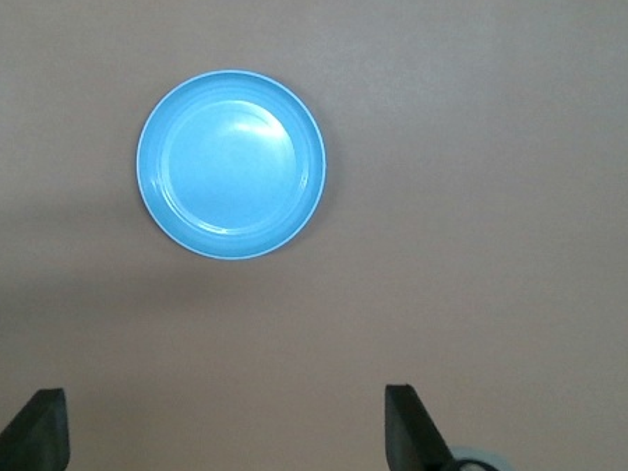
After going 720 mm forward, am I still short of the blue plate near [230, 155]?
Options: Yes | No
No
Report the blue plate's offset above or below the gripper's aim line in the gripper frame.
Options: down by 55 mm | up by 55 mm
up by 55 mm
